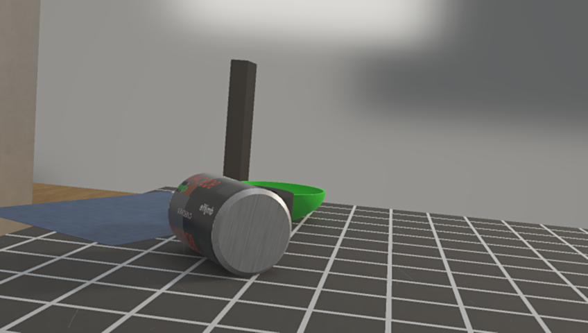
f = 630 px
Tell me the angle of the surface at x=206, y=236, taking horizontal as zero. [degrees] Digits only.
83

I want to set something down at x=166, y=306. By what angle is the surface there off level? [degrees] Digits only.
0

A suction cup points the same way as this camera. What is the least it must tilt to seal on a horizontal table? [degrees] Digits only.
85

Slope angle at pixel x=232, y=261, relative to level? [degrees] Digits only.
89

